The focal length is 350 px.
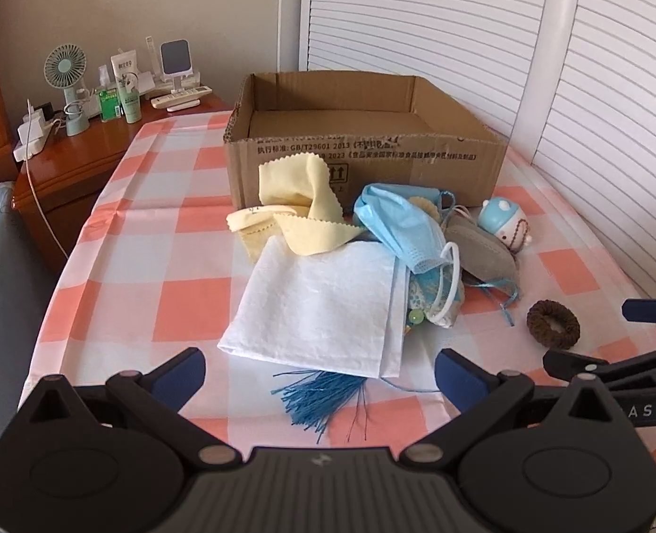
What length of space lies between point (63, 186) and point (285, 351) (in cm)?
54.0

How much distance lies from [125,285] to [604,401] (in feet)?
0.959

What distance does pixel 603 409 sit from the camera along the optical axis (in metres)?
0.064

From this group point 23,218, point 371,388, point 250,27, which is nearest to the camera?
point 371,388

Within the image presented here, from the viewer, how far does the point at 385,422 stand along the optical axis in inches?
7.23

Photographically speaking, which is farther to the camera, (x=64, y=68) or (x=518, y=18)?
(x=64, y=68)

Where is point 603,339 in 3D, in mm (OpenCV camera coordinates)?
(232, 61, 224)

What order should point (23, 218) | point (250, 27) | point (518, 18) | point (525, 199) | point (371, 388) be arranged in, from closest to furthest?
point (371, 388)
point (525, 199)
point (518, 18)
point (23, 218)
point (250, 27)

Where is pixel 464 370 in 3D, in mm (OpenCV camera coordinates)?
(45, 34, 106)

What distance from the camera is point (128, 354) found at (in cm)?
20.3

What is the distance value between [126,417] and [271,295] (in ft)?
0.519

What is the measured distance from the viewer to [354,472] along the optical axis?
2.09 inches

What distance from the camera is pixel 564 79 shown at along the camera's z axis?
1.194ft

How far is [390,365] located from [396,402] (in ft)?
0.073

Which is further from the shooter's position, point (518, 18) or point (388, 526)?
point (518, 18)

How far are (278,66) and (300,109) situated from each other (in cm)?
65.0

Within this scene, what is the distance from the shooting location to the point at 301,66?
3.215ft

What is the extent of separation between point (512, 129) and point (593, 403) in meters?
0.535

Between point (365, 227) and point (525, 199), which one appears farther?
point (525, 199)

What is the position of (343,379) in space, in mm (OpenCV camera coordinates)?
(9, 67, 202)

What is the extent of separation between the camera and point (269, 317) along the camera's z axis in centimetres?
21.9

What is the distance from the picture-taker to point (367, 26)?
0.685m

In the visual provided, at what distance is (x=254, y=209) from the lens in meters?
0.277
